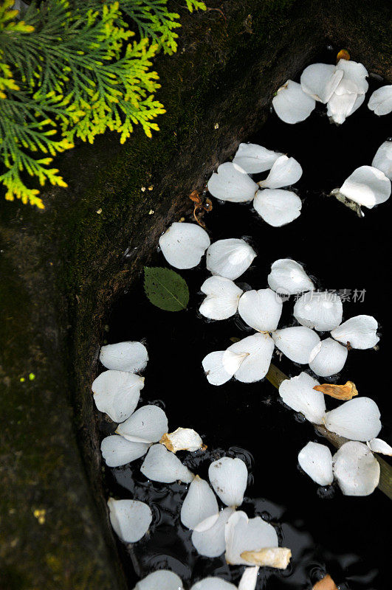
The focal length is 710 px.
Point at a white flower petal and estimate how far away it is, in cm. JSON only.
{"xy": [355, 420], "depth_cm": 39.1}
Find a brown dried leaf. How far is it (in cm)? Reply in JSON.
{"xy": [338, 390], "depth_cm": 40.2}
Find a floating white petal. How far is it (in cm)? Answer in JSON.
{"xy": [356, 469], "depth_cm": 38.3}
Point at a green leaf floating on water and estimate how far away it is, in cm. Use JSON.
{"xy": [165, 288], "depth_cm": 42.3}
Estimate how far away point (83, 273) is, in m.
0.384
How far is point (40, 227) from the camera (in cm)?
37.1
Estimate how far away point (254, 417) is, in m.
0.406
